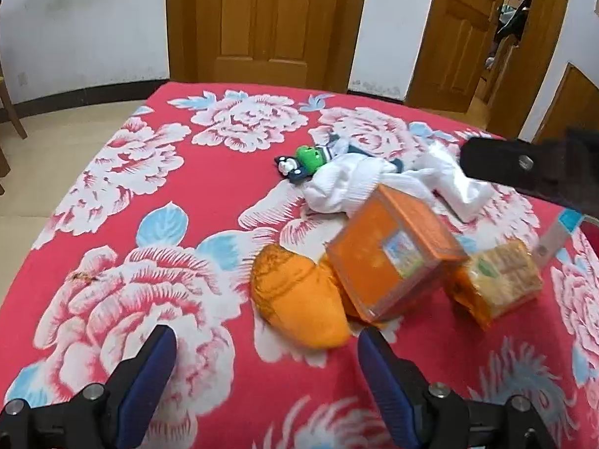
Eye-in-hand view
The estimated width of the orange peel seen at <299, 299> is 4.0 centimeters.
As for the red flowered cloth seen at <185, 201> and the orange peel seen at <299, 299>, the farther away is the red flowered cloth.
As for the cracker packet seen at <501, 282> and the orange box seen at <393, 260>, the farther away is the cracker packet.
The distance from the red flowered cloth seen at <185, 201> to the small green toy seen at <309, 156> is 9.1 centimeters.
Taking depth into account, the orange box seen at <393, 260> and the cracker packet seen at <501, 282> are 9.0 centimeters apart.
